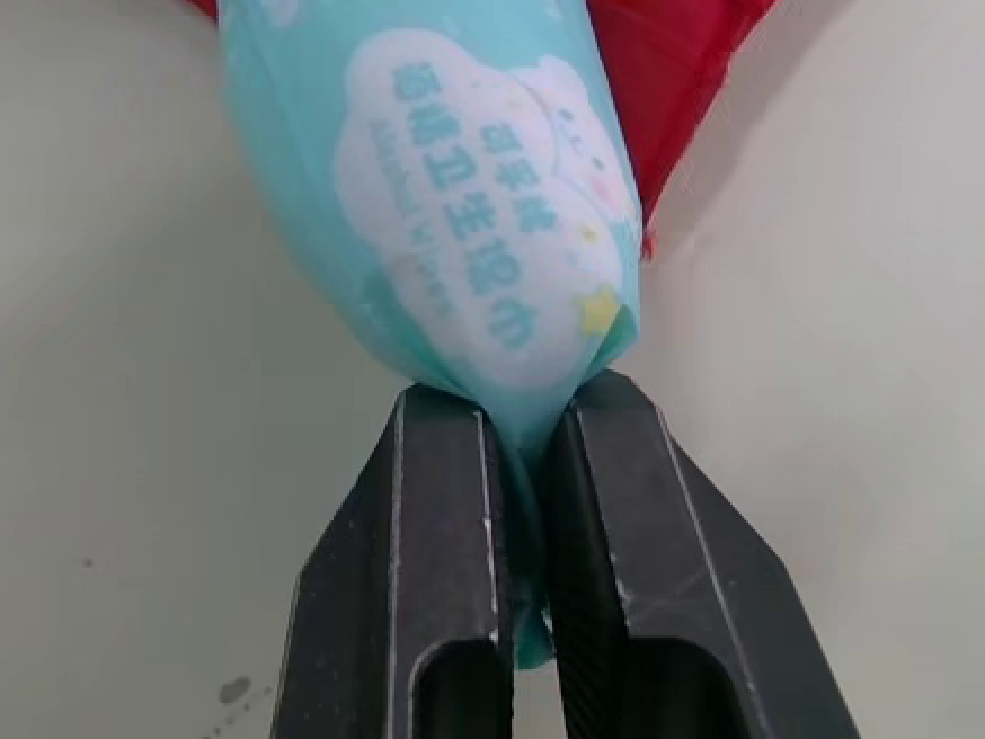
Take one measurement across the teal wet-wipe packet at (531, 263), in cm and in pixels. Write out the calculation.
True span ≈ 3.0 cm
Edges: (344, 316), (642, 233)
Apparent span = √((642 - 344)² + (316 - 233)²) = 309 px
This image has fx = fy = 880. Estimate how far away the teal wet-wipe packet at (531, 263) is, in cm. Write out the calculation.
Distance from the camera = focal length · true span / apparent span = 880 · 3.0 / 309 = 8.5 cm
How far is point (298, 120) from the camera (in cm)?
8.2
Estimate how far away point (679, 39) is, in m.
0.128
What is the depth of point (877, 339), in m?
0.118
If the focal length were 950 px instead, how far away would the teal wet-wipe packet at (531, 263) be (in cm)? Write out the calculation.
Distance from the camera = focal length · true span / apparent span = 950 · 3.0 / 309 = 9.2 cm
